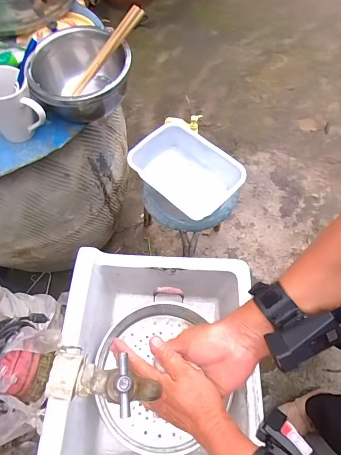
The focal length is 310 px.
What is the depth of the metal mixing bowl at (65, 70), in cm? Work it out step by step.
Opposite edges: (25, 74), (128, 74)
Physical span ≈ 20.0 cm
Apparent span = 128 − 25 = 103 px
Depth = focal length × physical span / apparent span = 310 × 20.0 / 103 = 60.2 cm
